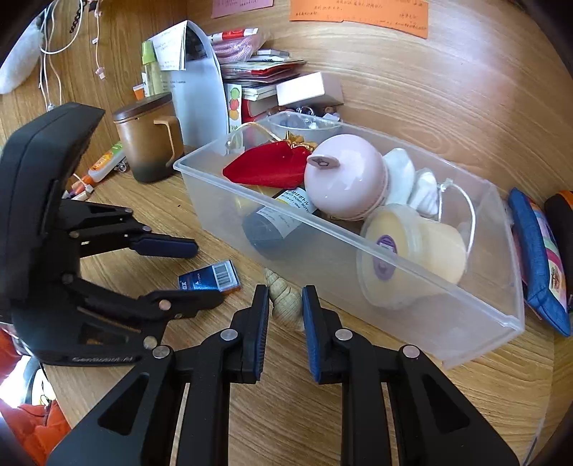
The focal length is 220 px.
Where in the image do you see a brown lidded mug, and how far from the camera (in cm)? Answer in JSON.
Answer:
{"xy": [150, 138], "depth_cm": 22.1}

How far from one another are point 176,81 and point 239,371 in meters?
0.404

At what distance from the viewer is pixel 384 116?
0.264m

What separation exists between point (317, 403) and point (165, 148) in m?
0.311

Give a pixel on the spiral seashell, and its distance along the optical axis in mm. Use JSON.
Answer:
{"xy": [285, 298], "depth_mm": 116}

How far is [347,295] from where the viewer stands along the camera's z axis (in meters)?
0.132

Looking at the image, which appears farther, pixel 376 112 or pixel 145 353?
pixel 376 112

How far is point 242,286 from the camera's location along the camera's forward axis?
165 mm

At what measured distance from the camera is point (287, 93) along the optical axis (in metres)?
0.253

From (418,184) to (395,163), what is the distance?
0.023 m

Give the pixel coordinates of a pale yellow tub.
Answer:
(412,256)

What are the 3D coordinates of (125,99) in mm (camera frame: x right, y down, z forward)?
(-304, -270, 281)

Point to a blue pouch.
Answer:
[537, 262]

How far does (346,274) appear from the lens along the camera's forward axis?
0.384 ft

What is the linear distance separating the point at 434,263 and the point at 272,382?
0.404 feet

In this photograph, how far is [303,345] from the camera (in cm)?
13.4

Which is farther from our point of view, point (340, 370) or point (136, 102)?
point (136, 102)

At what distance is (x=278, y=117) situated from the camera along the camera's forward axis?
231 millimetres

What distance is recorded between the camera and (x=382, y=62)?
0.209 meters

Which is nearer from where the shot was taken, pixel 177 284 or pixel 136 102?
pixel 177 284

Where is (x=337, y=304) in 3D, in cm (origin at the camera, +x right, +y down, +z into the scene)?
(3.8, 4.7, 15.0)
